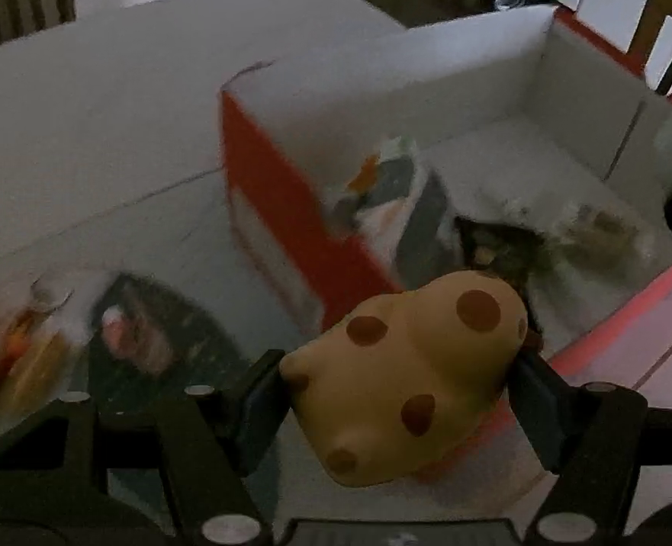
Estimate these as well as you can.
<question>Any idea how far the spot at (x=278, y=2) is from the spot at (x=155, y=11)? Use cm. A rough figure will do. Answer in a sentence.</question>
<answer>The real-world distance between the spot at (x=278, y=2) and the spot at (x=155, y=11) is approximately 13 centimetres.</answer>
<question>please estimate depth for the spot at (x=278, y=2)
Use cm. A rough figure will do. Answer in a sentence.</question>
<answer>The spot at (x=278, y=2) has a depth from the camera of 57 centimetres.</answer>
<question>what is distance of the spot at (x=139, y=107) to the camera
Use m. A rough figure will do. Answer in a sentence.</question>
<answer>The spot at (x=139, y=107) is at a depth of 0.44 metres.</answer>
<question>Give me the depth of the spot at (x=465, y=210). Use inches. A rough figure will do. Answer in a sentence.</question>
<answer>The distance from the camera to the spot at (x=465, y=210) is 15 inches.</answer>
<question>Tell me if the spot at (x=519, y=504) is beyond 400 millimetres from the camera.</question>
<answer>No.</answer>
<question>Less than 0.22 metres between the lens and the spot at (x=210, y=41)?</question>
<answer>No.</answer>
